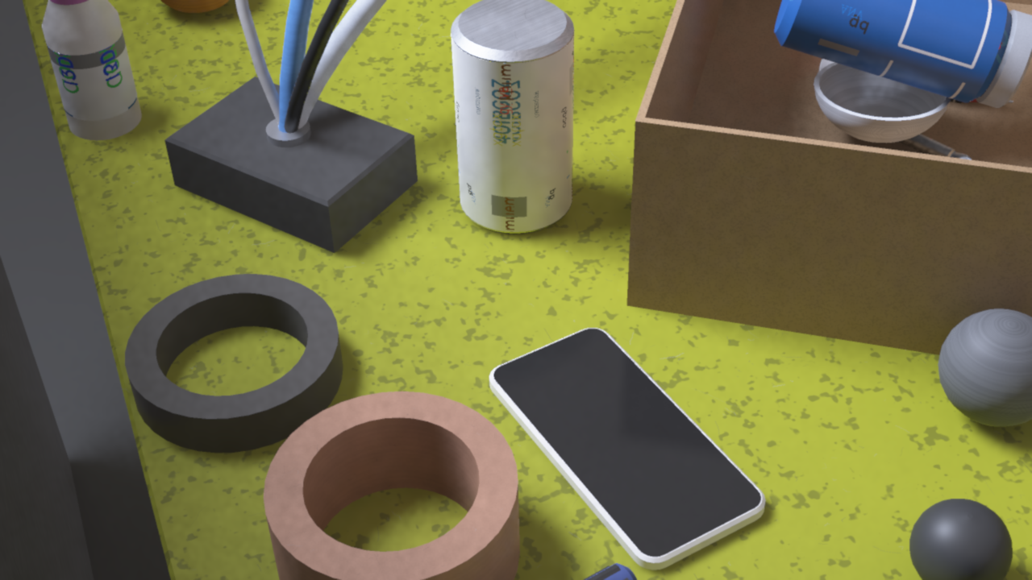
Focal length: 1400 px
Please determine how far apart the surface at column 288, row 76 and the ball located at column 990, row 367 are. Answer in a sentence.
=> That's roughly 412mm.
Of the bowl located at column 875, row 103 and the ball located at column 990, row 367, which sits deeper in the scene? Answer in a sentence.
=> It would be the bowl.
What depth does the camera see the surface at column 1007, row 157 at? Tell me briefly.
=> Depth: 848mm.
